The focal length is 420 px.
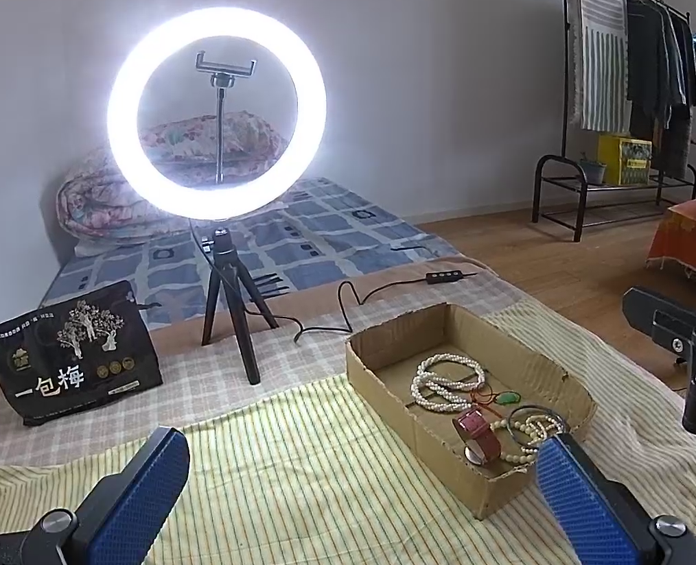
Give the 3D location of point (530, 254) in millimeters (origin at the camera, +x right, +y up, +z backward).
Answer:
(794, 134, -1722)

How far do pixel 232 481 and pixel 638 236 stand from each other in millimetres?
2314

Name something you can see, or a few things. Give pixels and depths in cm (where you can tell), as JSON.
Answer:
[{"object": "shallow cardboard box", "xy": [385, 388]}, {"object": "red cord", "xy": [508, 398]}, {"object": "red watch", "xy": [478, 429], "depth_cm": 35.2}, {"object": "white bead necklace", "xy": [443, 377]}]

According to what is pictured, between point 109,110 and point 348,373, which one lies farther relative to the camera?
point 348,373

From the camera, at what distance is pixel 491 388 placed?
1.593ft

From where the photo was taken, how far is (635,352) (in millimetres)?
1037

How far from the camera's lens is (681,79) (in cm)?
156.5

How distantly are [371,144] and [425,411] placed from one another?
1599 millimetres

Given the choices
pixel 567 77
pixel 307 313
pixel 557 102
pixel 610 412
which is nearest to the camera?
pixel 610 412

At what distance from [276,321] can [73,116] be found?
1.332 m

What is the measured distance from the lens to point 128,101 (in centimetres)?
39.8

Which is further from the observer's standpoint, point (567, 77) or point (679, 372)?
point (567, 77)

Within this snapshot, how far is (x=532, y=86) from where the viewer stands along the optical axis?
2.022 metres

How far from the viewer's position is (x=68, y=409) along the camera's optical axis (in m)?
0.469

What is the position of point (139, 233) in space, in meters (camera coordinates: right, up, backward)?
(-0.620, 0.155, -1.151)

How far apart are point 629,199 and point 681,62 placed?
1.107 m

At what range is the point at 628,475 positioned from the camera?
0.332m

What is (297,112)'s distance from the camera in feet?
1.575
